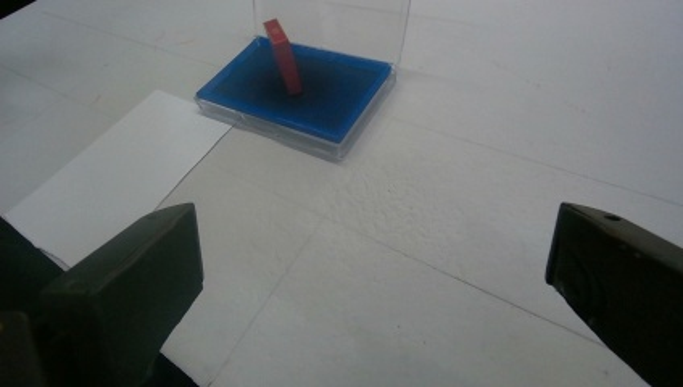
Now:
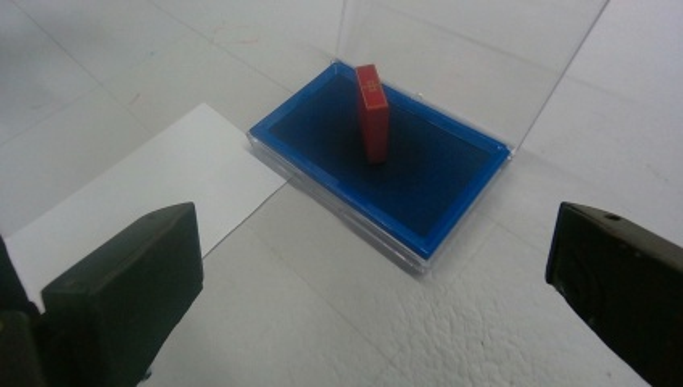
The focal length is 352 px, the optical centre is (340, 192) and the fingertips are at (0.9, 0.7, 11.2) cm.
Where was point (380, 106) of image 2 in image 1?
[282, 40]
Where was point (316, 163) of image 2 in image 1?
[252, 105]
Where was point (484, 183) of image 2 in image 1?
[376, 89]
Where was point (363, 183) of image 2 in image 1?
[287, 108]
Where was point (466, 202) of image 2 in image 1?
[362, 102]
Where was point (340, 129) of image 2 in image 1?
[267, 80]
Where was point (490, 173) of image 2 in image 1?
[379, 83]
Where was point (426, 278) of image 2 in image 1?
[344, 162]
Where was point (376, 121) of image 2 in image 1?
[283, 55]
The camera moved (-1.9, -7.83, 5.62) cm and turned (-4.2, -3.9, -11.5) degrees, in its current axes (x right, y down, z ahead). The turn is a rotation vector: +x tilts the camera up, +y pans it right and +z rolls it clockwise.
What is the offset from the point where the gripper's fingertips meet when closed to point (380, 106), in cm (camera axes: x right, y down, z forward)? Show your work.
Match in image 1: (282, 40)
Lens distortion: small
With the camera's turn undone = (282, 40) rotated by (4.2, 3.9, 11.5) degrees = (339, 3)
Disparity in y = 3 - 106 = -103 px
Pixels from centre = 3 - 192 = -189 px
Depth = (focal length * move down - pixels from centre * move ahead) / disparity = (352 * (-7.83) - (-189) * 5.62) / (-103) = (-2756.16 - (-1062.18)) / (-103) = -1693.98 / (-103) = 16.4 cm
Right of the camera = (x - centre x) * depth / focal length = (380 - 340) * 16.4 / 352 = 1.9 cm
Down from the camera = (y - centre y) * depth / focal length = (106 - 192) * 16.4 / 352 = -4.0 cm
Offset = (right, down, depth) - fingertips = (1.9, -4.0, 16.4) - (0.9, 0.7, 11.2) = (1.0, -4.7, 5.2) cm
Between the fingers? no
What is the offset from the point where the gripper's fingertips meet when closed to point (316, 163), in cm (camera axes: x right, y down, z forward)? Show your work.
Match in image 1: (252, 105)
Lens distortion: small
With the camera's turn undone = (252, 105) rotated by (4.2, 3.9, 11.5) degrees = (297, 65)
Disparity in y = 65 - 163 = -98 px
Pixels from centre = 65 - 192 = -127 px
Depth = (focal length * move down - pixels from centre * move ahead) / disparity = (352 * (-7.83) - (-127) * 5.62) / (-98) = (-2756.16 - (-713.74)) / (-98) = -2042.42 / (-98) = 20.8 cm
Right of the camera = (x - centre x) * depth / focal length = (316 - 340) * 20.8 / 352 = -1.4 cm
Down from the camera = (y - centre y) * depth / focal length = (163 - 192) * 20.8 / 352 = -1.7 cm
Offset = (right, down, depth) - fingertips = (-1.4, -1.7, 20.8) - (0.9, 0.7, 11.2) = (-2.3, -2.4, 9.6) cm
Between the fingers? no
